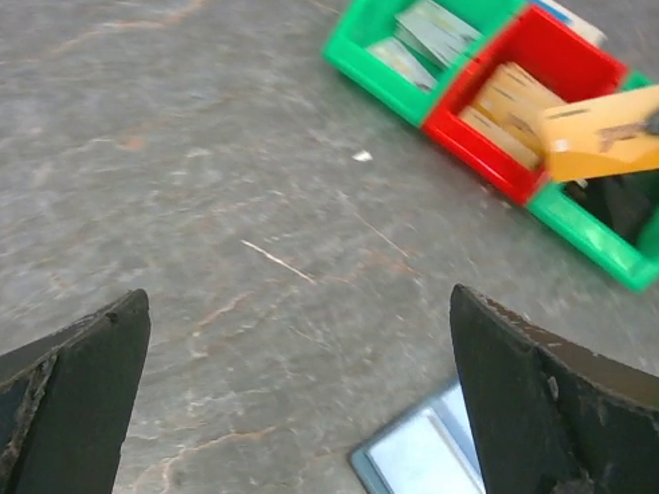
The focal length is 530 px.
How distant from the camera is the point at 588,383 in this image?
0.278ft

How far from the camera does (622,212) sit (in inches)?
20.51

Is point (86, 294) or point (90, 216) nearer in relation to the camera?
point (86, 294)

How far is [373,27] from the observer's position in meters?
0.544

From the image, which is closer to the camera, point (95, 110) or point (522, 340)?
point (522, 340)

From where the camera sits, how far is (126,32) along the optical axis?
50.9 centimetres

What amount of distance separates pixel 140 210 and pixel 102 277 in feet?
0.212

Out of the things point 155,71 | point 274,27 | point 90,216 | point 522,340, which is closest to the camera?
point 522,340

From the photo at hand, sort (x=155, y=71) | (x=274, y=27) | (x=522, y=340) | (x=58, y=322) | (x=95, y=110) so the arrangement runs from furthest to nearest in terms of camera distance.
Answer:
(x=274, y=27), (x=155, y=71), (x=95, y=110), (x=58, y=322), (x=522, y=340)

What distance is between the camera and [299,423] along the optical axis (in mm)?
382

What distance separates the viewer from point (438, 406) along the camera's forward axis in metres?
0.399

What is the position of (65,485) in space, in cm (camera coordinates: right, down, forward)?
(-4.9, 4.4, 9.5)

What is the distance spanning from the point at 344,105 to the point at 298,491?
0.353 metres

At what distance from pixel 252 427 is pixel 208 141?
0.252m

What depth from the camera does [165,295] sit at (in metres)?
0.402

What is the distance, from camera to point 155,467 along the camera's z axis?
0.349m

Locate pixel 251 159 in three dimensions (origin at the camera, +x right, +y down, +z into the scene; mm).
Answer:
(-71, -80, 474)

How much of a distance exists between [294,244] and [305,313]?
6.1 cm

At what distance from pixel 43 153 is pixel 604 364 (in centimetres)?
45.7

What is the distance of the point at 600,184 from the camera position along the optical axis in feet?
1.739

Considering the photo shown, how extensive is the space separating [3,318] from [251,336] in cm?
18.0

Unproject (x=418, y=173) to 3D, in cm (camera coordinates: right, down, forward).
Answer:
(8.4, -7.0, 50.7)

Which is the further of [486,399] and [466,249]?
[466,249]
